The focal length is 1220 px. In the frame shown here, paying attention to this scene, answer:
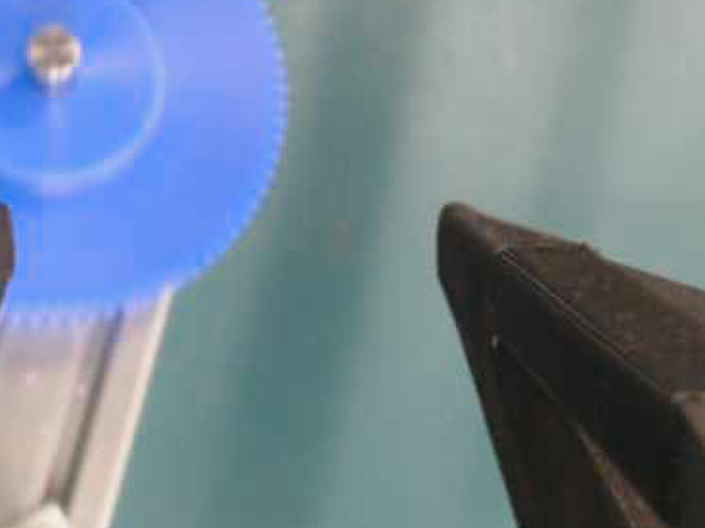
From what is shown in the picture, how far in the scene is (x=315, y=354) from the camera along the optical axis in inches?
13.95

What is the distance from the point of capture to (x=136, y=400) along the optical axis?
31.7 cm

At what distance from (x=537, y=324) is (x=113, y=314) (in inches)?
8.22

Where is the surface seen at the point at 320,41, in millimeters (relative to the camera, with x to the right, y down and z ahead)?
(-10, -70, 378)

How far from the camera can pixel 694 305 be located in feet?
0.394

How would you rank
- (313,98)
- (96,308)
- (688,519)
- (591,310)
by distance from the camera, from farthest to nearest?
1. (313,98)
2. (96,308)
3. (591,310)
4. (688,519)

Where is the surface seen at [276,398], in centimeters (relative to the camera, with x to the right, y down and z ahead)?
(-2.1, 3.8, 34.8)

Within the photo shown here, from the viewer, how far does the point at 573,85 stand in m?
0.400

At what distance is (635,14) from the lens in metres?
0.411

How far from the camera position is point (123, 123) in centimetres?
29.1

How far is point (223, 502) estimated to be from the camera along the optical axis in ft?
1.099

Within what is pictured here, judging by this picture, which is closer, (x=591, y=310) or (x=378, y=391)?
(x=591, y=310)

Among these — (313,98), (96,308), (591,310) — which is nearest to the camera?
(591,310)

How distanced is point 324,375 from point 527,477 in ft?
0.718

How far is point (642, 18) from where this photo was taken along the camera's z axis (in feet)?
1.349

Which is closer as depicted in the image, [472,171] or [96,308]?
[96,308]

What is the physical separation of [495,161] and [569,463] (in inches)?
10.08

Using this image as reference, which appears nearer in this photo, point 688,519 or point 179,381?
point 688,519

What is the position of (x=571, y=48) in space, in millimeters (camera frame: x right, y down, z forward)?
(72, -71, 403)

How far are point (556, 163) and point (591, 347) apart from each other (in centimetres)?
28.6

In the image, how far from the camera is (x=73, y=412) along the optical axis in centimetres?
31.4

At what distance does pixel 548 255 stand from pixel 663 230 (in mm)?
267

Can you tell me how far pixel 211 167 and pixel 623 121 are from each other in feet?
0.517
